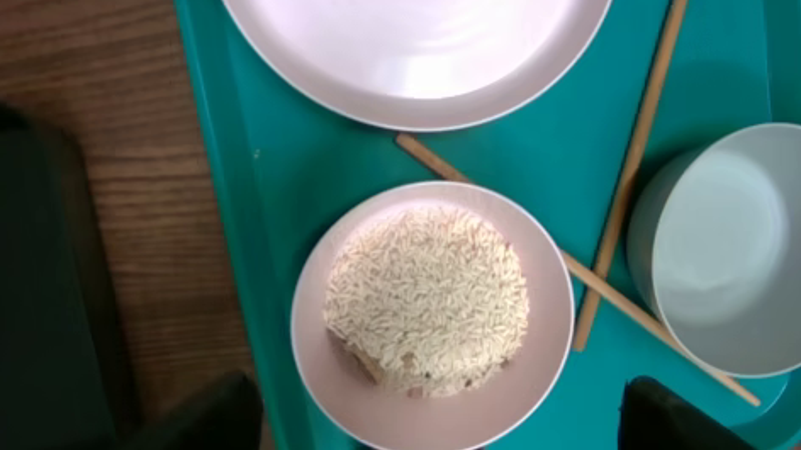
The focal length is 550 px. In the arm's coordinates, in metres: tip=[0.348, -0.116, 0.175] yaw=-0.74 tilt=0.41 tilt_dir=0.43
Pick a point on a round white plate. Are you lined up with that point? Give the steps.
Round white plate: at (416, 4)
Going straight down, the gripper lands at: (381, 245)
Offset right in the image ≈ 0.016 m
Offset up in the image ≈ 0.113 m
Image right, in the arm's axes = (cos(yaw), sin(yaw)) = (cos(-0.74), sin(-0.74)) = (0.738, -0.674)
Image up, in the arm's axes = (-sin(yaw), cos(yaw)) = (0.674, 0.738)
Move = offset right × image right + offset up × image up = 0.016 × (0.738, -0.674) + 0.113 × (0.674, 0.738) = (0.088, 0.073) m
New position = tip + move = (0.348, -0.116) + (0.088, 0.073) = (0.436, -0.043) m
Length of the move = √(0.088² + 0.073²) = 0.114 m
Lined up (within 0.02 m)? 0.114 ≥ 0.02, so no
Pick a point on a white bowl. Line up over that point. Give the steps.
White bowl: at (752, 238)
Going straight down, the gripper lands at: (381, 245)
Offset right in the image ≈ 0.201 m
Offset up in the image ≈ -0.001 m
Image right, in the arm's axes = (cos(yaw), sin(yaw)) = (cos(-0.74), sin(-0.74)) = (0.738, -0.674)
Image up, in the arm's axes = (-sin(yaw), cos(yaw)) = (0.674, 0.738)
Move = offset right × image right + offset up × image up = 0.201 × (0.738, -0.674) + (-0.001) × (0.674, 0.738) = (0.148, -0.136) m
New position = tip + move = (0.348, -0.116) + (0.148, -0.136) = (0.496, -0.252) m
Length of the move = √(0.148² + (-0.136)²) = 0.201 m
Already lined up (within 0.02 m)? 0.201 ≥ 0.02, so no
